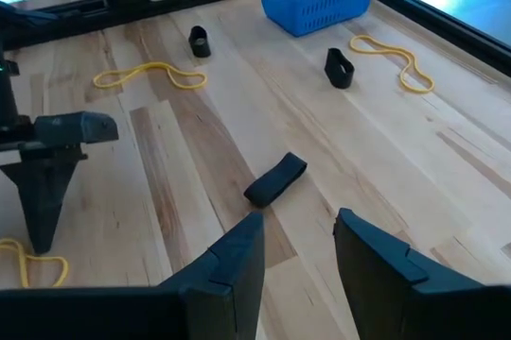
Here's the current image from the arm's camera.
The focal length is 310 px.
Operator: up or down in the picture so the gripper points at the blue basket near column 303, row 15
Tell me briefly.
Robot: In the picture, up.
Operator: tcp to the blue basket near column 303, row 15 along the approach axis, how far
Tell me briefly.
Robot: 34.7 centimeters from the fingertips.
